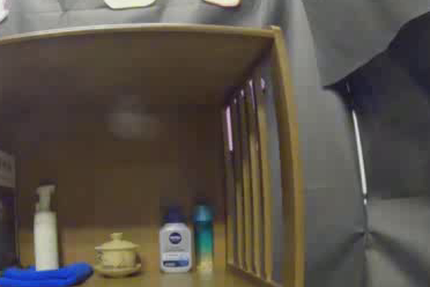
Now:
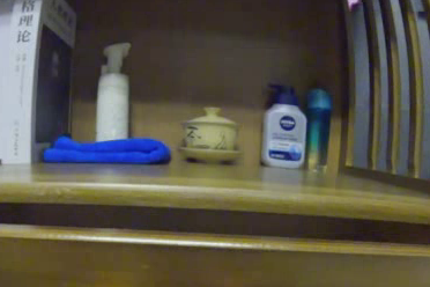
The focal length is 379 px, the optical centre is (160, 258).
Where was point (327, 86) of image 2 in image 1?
[210, 197]
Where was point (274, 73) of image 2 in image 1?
[170, 189]
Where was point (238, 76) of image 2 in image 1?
[138, 202]
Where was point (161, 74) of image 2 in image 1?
[81, 204]
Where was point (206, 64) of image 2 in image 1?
[112, 195]
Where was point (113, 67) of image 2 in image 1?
[44, 205]
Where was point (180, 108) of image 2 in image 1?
[97, 231]
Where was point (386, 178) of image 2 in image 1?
[245, 276]
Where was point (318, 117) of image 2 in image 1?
[203, 227]
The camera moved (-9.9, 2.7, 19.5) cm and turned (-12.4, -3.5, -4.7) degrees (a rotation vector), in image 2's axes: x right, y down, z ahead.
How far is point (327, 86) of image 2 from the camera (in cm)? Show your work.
Same point in image 1: (210, 197)
Lens distortion: too large to triangulate
Depth by eye: about 48.9 cm
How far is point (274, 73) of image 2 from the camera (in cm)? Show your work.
Same point in image 1: (170, 189)
Lens distortion: too large to triangulate
Depth by eye: about 48.8 cm
